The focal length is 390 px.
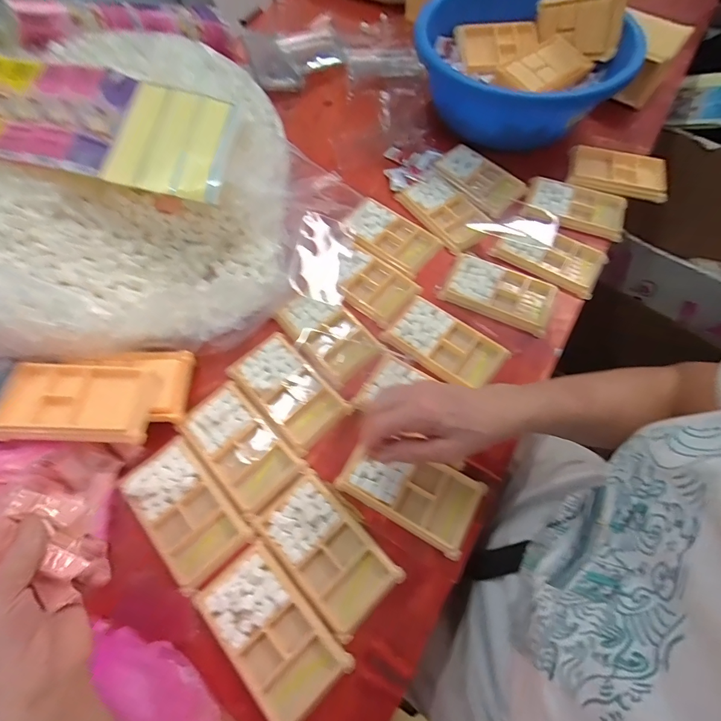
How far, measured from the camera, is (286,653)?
0.35 metres

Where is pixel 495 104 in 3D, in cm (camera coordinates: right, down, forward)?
(18.4, -34.8, 52.9)

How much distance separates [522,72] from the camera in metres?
0.60

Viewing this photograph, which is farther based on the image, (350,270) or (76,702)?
(350,270)

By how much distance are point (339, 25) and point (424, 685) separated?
1119 millimetres

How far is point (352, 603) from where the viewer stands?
36.3 centimetres

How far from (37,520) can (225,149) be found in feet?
1.51

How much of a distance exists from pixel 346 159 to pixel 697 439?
0.58 metres

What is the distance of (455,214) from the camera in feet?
1.86

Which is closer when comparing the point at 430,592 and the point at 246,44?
the point at 430,592

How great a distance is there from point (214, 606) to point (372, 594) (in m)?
0.15

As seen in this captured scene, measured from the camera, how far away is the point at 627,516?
0.26m

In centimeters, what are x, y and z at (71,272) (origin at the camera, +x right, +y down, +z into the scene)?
(-33.3, -10.2, 44.8)

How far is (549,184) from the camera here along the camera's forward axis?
57.9 centimetres

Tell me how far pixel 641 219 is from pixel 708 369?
732mm

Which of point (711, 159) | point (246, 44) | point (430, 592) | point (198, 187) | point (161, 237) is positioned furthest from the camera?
point (711, 159)

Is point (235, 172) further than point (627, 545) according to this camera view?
Yes

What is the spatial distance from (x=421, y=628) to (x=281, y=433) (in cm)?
23.3

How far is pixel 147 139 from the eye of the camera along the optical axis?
19.26 inches

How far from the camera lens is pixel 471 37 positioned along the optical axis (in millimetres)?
644

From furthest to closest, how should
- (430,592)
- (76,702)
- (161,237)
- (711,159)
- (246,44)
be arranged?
(711,159), (246,44), (161,237), (430,592), (76,702)

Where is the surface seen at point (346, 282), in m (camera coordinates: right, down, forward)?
(-0.019, -0.104, 0.517)

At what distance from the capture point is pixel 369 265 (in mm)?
526
